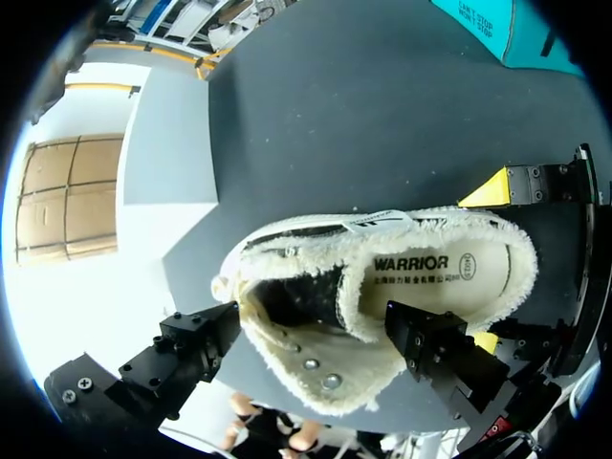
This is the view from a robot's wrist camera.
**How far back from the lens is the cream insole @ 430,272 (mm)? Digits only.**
114

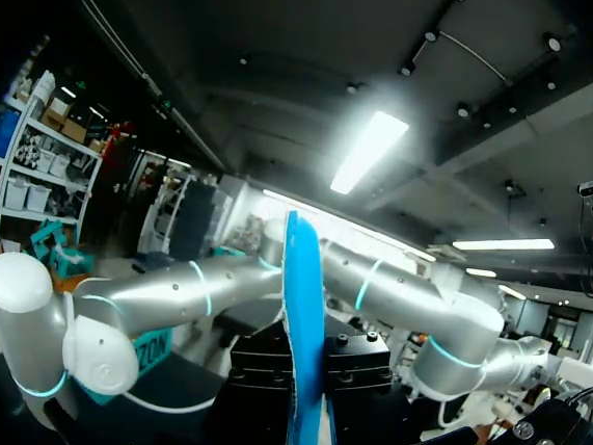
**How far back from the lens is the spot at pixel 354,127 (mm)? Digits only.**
2775

